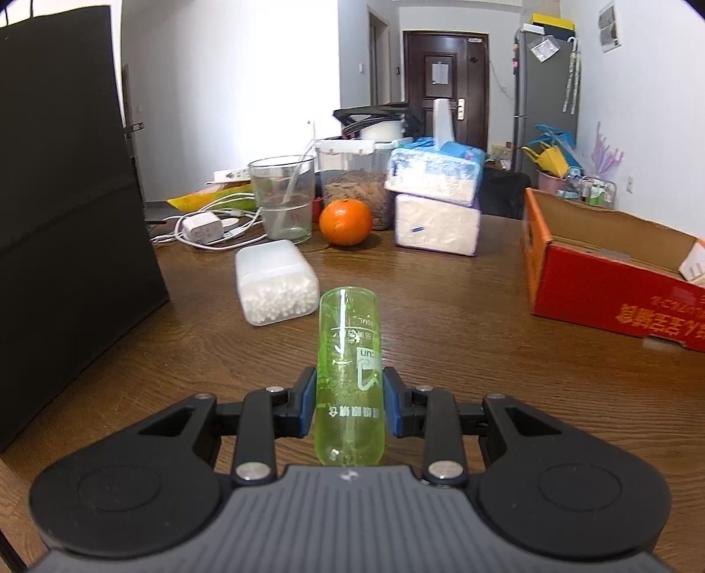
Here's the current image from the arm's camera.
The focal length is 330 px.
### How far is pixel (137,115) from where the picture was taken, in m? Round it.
2.96 meters

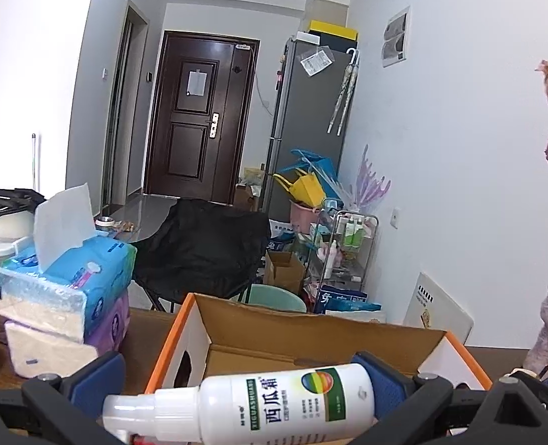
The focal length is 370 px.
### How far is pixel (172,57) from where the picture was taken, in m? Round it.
4.18 meters

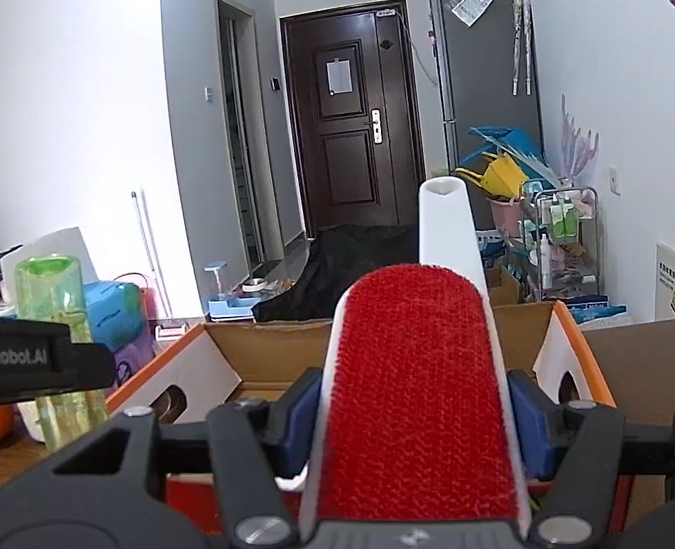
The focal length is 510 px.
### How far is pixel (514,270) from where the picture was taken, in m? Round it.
2.28 meters

